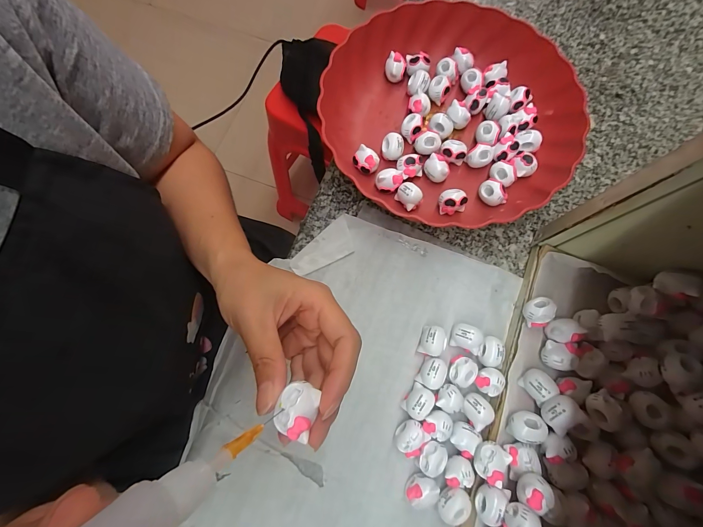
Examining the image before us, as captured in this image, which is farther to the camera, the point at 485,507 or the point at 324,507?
the point at 324,507

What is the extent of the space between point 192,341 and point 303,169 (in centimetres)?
101.2

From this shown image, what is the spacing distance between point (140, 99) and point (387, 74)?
0.780 ft

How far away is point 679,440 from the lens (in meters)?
0.211

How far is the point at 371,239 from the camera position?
29.6cm

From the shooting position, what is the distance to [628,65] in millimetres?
358

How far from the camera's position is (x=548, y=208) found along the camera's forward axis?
312mm

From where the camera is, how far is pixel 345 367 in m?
0.155

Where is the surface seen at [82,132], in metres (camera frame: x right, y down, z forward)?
(-0.148, -0.073, 0.170)

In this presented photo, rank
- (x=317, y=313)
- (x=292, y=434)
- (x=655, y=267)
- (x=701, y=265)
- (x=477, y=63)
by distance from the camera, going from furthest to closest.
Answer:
(x=477, y=63)
(x=655, y=267)
(x=701, y=265)
(x=317, y=313)
(x=292, y=434)

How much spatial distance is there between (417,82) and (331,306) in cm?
27.2

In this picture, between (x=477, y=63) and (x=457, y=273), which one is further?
(x=477, y=63)

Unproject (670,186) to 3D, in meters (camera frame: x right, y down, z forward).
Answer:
(0.179, -0.043, 0.172)

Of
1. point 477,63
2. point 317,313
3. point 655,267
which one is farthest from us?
point 477,63

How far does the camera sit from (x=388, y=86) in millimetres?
345

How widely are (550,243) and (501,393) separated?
0.446 feet

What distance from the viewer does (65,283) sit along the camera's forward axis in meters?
0.171

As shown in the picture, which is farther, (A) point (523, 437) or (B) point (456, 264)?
(B) point (456, 264)

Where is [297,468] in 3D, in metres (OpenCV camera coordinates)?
(-0.044, 0.166, 0.249)

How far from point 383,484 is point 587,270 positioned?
9.86 inches

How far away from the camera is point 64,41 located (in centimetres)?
17.1

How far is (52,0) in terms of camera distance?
16.2cm

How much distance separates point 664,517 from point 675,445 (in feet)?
0.173
